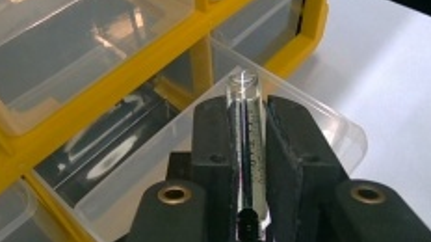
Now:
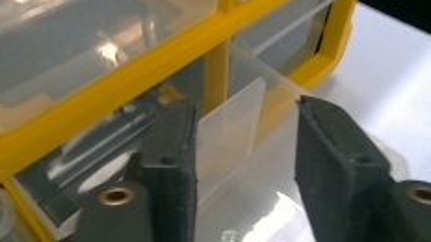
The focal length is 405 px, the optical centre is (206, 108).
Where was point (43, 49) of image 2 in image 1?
[47, 56]
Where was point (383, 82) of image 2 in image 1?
[363, 56]
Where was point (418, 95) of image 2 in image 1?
[397, 66]
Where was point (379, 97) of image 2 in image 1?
[360, 70]
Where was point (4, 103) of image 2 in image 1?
[18, 106]
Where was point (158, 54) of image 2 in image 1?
[148, 51]
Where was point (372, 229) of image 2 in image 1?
on the gripper
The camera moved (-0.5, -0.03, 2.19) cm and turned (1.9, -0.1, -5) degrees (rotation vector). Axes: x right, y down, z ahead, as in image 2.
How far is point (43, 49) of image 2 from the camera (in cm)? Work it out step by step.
Same point in image 1: (47, 56)
Lens distortion: small
Corrected for the turn = (47, 56) rotated by (-1.9, 0.1, 5) degrees = (53, 56)
Parallax in x = 53 - 43 = 10 px
Pixels from centre = 53 - 206 = -153 px
Depth = (focal length * move right - pixels from centre * move ahead) / parallax = (405 * (-0.5) - (-153) * 2.19) / 10 = (-202.5 - (-335.07)) / 10 = 132.57 / 10 = 13.3 cm
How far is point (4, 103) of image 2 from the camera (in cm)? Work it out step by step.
Same point in image 1: (18, 106)
Lens distortion: small
Corrected for the turn = (18, 106) rotated by (-1.9, 0.1, 5) degrees = (19, 103)
Parallax in x = 19 - 4 = 15 px
Pixels from centre = 19 - 206 = -187 px
Depth = (focal length * move right - pixels from centre * move ahead) / parallax = (405 * (-0.5) - (-187) * 2.19) / 15 = (-202.5 - (-409.53)) / 15 = 207.03 / 15 = 13.8 cm
